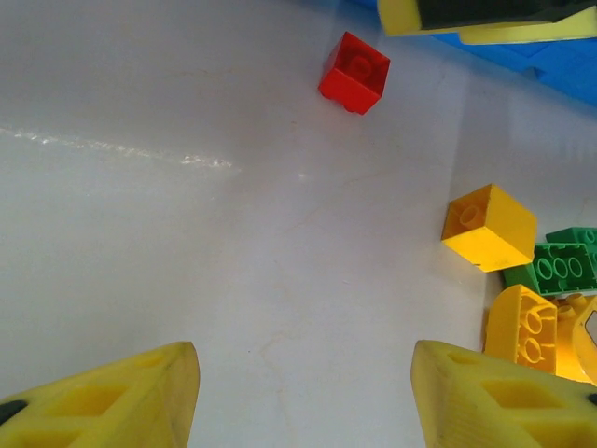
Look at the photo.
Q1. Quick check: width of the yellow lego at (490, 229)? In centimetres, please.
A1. 5.4 cm

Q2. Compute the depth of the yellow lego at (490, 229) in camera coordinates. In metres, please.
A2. 0.193 m

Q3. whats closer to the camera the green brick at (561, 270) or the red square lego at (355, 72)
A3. The red square lego

